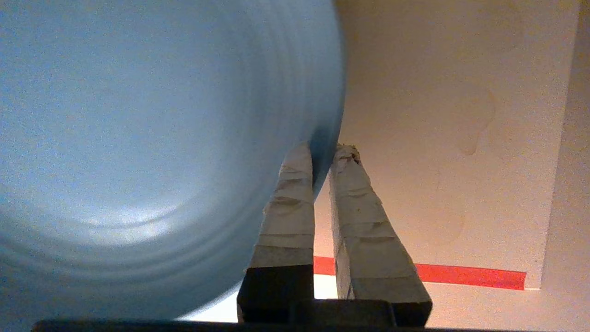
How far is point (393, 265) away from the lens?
0.073 m

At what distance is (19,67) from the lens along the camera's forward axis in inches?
6.14

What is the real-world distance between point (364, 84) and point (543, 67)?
0.317 feet

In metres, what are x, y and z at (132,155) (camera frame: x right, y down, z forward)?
(-0.095, -0.007, 0.169)

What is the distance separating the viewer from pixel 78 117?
0.165 m

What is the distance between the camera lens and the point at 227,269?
0.149 meters

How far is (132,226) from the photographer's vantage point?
0.174 metres

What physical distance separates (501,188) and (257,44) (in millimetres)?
154

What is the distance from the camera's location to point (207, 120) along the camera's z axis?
16.5cm

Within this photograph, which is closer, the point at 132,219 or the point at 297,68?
the point at 297,68

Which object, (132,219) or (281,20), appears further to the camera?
(132,219)

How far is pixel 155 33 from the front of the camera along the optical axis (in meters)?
0.155

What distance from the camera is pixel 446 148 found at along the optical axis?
0.160 meters

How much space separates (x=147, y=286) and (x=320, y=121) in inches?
5.13

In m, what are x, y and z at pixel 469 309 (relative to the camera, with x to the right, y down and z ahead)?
(0.101, 0.082, 0.168)

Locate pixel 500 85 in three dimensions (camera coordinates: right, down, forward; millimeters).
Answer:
(109, -44, 154)

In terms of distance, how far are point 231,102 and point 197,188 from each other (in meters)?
0.053

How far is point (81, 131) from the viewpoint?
0.546ft

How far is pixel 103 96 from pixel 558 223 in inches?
10.50

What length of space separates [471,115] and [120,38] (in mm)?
193
